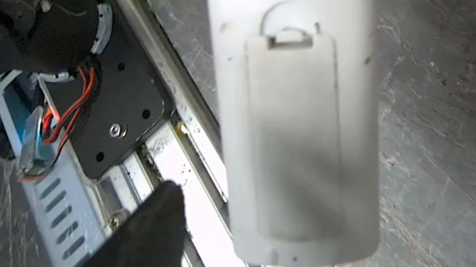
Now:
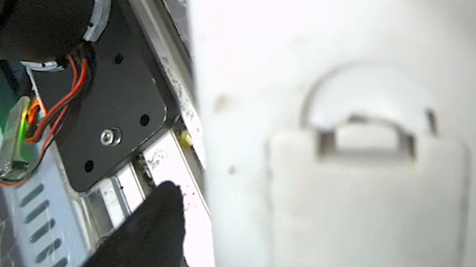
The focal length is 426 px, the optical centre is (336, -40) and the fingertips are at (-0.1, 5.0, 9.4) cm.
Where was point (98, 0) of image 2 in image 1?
[102, 18]
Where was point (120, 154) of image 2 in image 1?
[126, 145]
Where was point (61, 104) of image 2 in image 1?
[74, 107]
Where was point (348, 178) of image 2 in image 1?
[283, 57]
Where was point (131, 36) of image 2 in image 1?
[130, 47]
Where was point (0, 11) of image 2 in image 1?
[31, 27]
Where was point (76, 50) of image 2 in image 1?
[85, 62]
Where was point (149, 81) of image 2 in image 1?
[148, 81]
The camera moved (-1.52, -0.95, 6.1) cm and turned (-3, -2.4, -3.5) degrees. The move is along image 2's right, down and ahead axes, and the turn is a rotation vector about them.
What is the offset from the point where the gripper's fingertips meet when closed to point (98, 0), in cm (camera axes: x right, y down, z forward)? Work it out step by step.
In image 1: (102, 18)
Lens distortion: small
Corrected for the turn = (102, 18) rotated by (3, 2.4, 3.5) degrees = (123, -19)
Shift in x = 123 - 98 = 25 px
Pixels from centre = 123 - 336 = -213 px
Depth = (focal length * move right - pixels from centre * move ahead) / shift = (426 * (-1.52) - (-213) * 6.1) / 25 = (-647.52 - (-1299.3)) / 25 = 651.78 / 25 = 26.1 cm
Right of the camera: about -14.5 cm
Down from the camera: about 2.3 cm
From the fingertips = (right, down, depth) - fingertips = (-14.5, 2.3, 26.1) - (-0.1, 5.0, 9.4) = (-14.4, -2.7, 16.7) cm
Between the fingers? no
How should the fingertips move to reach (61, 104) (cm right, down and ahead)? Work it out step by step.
In image 1: (74, 107)
Lens distortion: small
Corrected for the turn = (74, 107) rotated by (3, 2.4, 3.5) degrees = (94, 64)
Shift in y = 64 - 104 = -40 px
Pixels from centre = 64 - (-40) = 104 px
Depth = (focal length * move down - pixels from centre * move ahead) / shift = (426 * (-0.95) - 104 * 6.1) / (-40) = (-404.7 - 634.4) / (-40) = -1039.1 / (-40) = 26.0 cm
Right of the camera: about -16.8 cm
Down from the camera: about 8.3 cm
From the fingertips = (right, down, depth) - fingertips = (-16.8, 8.3, 26.0) - (-0.1, 5.0, 9.4) = (-16.7, 3.3, 16.6) cm
Between the fingers? no
